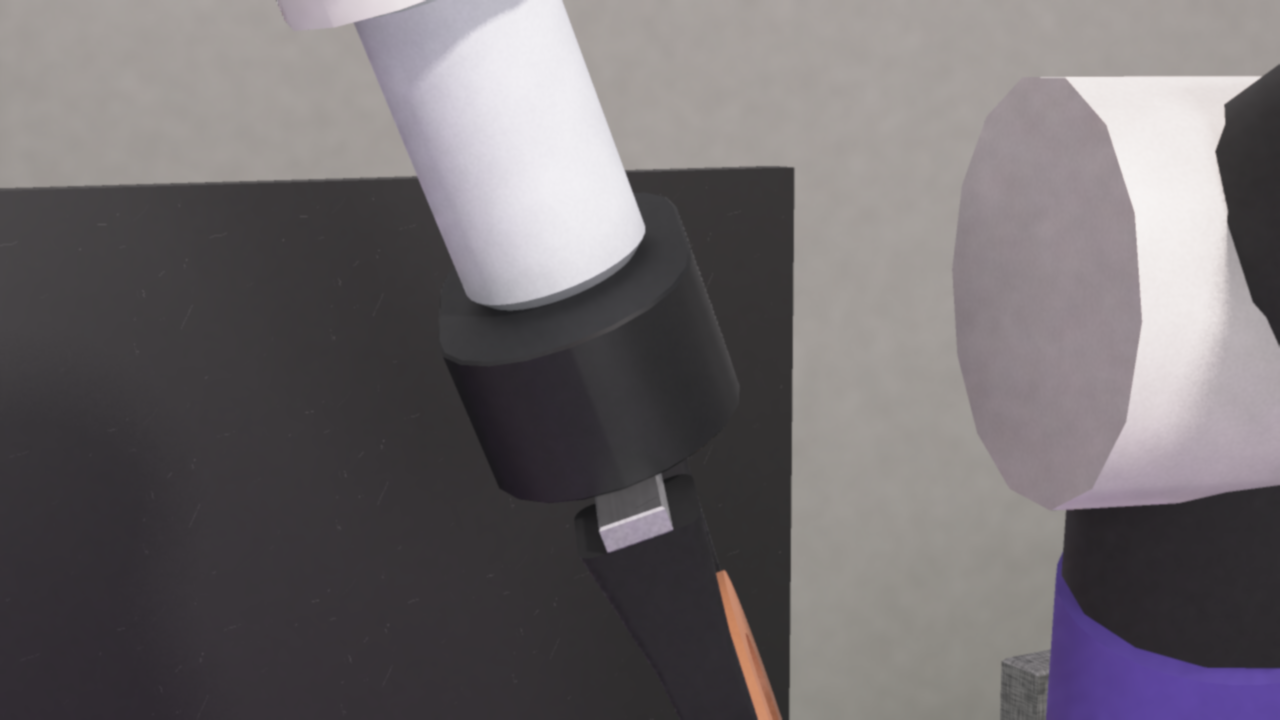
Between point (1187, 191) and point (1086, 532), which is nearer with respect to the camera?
point (1187, 191)

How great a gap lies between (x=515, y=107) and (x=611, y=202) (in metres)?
0.03

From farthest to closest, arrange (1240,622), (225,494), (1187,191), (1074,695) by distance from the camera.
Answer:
1. (225,494)
2. (1074,695)
3. (1240,622)
4. (1187,191)

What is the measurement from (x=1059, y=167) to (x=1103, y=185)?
0.02 metres

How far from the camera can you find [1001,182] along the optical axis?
0.36 meters

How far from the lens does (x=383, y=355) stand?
812 millimetres

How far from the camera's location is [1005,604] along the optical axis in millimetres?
3558

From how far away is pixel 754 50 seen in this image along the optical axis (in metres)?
3.21

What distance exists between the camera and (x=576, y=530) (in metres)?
0.38

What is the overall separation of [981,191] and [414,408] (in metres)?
0.48

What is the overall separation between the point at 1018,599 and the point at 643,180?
285.5 centimetres

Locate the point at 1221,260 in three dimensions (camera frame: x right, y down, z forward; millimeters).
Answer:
(100, -17, 314)

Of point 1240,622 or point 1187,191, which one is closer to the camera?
point 1187,191

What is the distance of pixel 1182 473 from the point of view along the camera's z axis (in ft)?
1.09

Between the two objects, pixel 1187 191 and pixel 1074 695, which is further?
pixel 1074 695

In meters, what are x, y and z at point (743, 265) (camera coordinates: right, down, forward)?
(0.051, -0.046, 0.898)

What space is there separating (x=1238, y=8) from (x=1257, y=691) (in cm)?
343.7

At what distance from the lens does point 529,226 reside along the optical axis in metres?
0.38

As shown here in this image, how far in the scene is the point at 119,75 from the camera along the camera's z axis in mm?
2840

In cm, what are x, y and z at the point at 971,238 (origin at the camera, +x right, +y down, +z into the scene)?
(6.9, -2.5, 38.0)

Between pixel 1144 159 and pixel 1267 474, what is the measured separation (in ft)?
0.21

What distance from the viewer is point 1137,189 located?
12.37 inches

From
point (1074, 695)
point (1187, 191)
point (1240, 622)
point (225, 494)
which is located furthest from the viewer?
point (225, 494)
